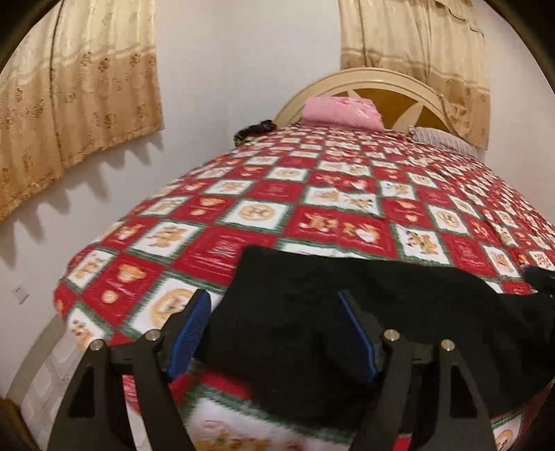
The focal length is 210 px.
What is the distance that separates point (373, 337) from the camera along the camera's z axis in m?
0.071

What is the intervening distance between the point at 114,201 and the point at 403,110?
7.130ft

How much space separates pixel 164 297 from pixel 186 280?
0.101 ft

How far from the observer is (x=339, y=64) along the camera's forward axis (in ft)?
4.173

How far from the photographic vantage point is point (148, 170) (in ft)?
3.789

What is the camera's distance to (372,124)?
1145 millimetres

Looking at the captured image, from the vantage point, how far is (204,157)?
5.389 feet

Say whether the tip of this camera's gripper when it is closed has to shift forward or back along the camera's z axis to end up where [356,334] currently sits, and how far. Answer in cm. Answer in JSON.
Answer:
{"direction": "back", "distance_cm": 5.2}

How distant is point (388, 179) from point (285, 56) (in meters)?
1.726

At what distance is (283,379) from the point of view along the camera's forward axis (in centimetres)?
12.1

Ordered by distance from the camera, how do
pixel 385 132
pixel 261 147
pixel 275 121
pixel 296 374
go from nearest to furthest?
1. pixel 296 374
2. pixel 261 147
3. pixel 385 132
4. pixel 275 121

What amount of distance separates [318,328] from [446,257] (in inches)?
8.56

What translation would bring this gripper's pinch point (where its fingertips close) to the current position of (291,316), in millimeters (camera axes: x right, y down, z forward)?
(17, 29, 30)

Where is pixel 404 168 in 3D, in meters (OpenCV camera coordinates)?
(0.396, -0.204, 0.518)

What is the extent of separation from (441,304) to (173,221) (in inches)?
14.56

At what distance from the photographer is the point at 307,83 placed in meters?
1.455

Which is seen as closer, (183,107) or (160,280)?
(160,280)

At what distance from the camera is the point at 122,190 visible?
1.000m

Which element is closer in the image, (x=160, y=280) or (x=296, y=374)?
(x=296, y=374)

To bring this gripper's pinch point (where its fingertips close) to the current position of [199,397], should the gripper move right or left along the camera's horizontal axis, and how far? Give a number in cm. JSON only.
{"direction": "left", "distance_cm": 5.2}

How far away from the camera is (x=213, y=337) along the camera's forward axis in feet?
0.492

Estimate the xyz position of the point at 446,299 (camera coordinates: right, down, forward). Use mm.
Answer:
(171, 61, 148)

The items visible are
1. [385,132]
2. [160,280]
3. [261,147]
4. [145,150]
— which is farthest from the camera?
[385,132]

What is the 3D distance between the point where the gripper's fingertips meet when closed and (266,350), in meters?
0.048

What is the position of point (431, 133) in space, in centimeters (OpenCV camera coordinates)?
(118.5, -76.1, 109.7)

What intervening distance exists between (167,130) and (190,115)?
281mm

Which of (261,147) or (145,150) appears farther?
(145,150)
